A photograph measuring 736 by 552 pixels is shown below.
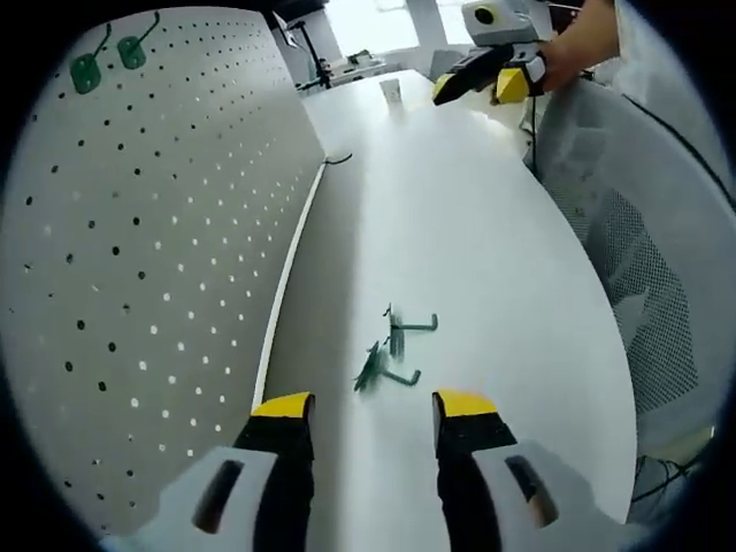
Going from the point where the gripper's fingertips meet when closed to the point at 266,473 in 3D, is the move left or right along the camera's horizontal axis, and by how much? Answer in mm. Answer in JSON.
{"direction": "left", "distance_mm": 26}

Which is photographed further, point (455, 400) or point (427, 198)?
point (427, 198)

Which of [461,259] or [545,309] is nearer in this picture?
[545,309]

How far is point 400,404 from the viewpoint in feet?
0.56

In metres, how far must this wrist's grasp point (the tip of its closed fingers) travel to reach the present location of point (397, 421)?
0.07

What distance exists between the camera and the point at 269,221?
261mm

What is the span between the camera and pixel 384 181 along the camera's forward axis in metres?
0.35

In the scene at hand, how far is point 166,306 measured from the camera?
0.12m

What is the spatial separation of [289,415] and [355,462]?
0.368 feet

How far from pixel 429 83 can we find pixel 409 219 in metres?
0.97

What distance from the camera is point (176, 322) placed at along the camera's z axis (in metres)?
0.13

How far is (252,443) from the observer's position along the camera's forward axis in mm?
61

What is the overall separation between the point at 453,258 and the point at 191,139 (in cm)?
27.5

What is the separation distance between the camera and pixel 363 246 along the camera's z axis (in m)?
0.28

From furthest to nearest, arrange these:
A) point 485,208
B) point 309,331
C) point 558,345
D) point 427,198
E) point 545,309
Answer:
point 427,198 > point 485,208 > point 309,331 > point 545,309 > point 558,345

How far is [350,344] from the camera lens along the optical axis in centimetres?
21.3

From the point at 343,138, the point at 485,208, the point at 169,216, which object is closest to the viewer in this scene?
the point at 169,216

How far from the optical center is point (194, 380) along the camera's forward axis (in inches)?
5.27

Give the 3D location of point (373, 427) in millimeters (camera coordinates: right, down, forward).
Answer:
(1, 113, 165)

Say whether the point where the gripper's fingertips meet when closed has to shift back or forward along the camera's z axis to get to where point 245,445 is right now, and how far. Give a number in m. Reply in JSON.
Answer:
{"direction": "back", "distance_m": 0.065}

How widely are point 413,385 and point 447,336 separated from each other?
0.05 m

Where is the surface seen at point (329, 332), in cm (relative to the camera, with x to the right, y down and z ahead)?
(-4.0, 4.9, 22.5)

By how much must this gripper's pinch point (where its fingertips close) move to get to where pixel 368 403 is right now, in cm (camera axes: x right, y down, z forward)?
(0.0, 4.7, 5.3)

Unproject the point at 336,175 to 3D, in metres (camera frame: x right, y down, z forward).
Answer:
(-0.064, -0.190, 0.408)

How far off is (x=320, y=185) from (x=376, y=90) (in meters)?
0.89

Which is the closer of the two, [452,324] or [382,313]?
[452,324]

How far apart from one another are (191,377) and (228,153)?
207 mm
